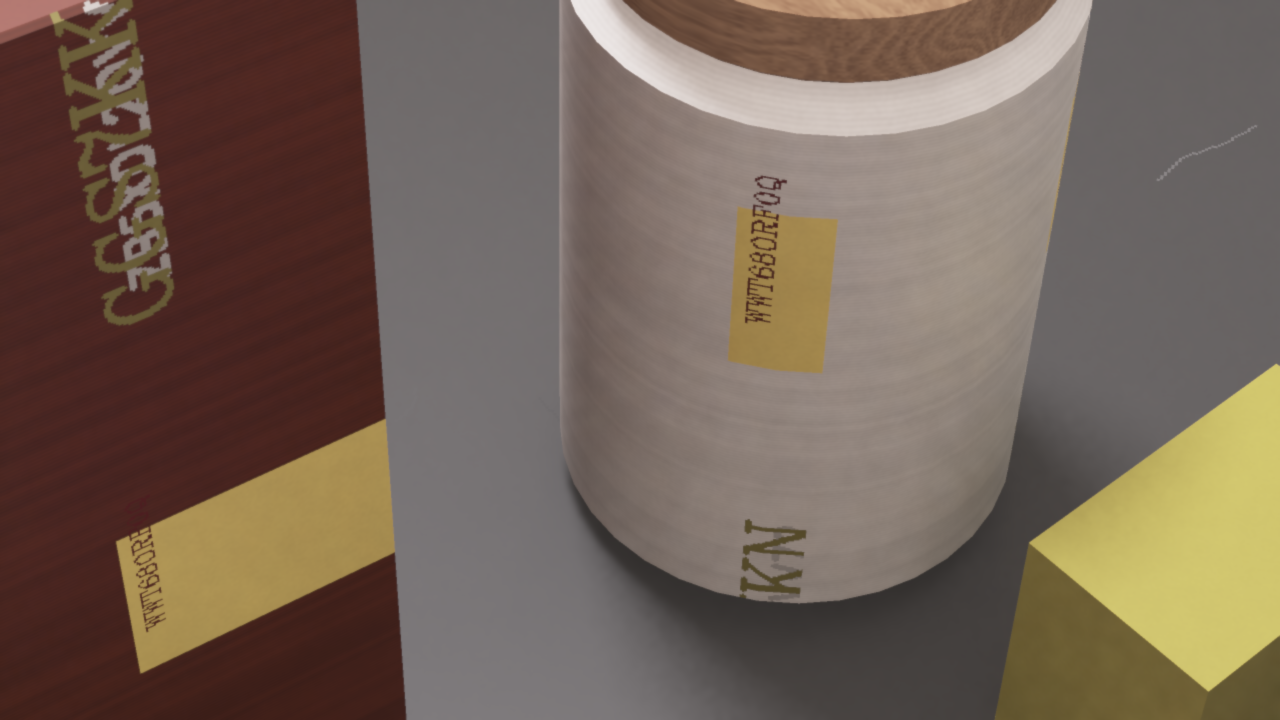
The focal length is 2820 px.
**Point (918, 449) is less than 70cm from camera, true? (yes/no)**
Yes

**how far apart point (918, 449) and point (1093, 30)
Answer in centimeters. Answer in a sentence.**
It comes to 15.8cm.

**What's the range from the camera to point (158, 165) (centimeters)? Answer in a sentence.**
The camera is 32.5cm from point (158, 165).

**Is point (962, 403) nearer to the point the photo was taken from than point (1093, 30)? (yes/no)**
Yes

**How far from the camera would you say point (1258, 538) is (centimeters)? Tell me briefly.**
Depth: 41.6cm.

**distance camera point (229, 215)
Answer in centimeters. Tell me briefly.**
Approximately 33.7cm.

